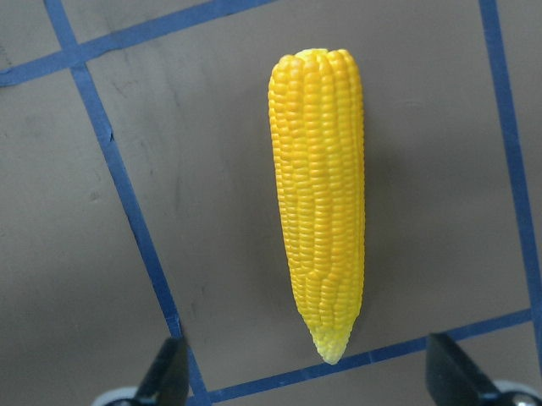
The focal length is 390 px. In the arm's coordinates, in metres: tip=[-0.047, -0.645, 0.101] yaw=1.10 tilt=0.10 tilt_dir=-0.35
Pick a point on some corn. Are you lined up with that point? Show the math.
Corn: pixel (315, 85)
Going straight down, the gripper lands at: (293, 283)
Gap right in the picture ~ 0.010 m
Gap up in the picture ~ 0.107 m
Picture right, in the arm's axes = (cos(yaw), sin(yaw)) = (cos(1.10), sin(1.10)) = (0.454, 0.891)
Picture up, in the arm's axes = (-sin(yaw), cos(yaw)) = (-0.891, 0.454)
Move = gap right * picture right + gap up * picture up = 0.010 * (0.454, 0.891) + 0.107 * (-0.891, 0.454) = (-0.091, 0.057) m
New position = tip + move = (-0.047, -0.645) + (-0.091, 0.057) = (-0.138, -0.588) m
Distance to move = sqrt((-0.091)**2 + 0.057**2) = 0.107 m
Lined up (within 0.02 m)? 0.107 >= 0.02, so no
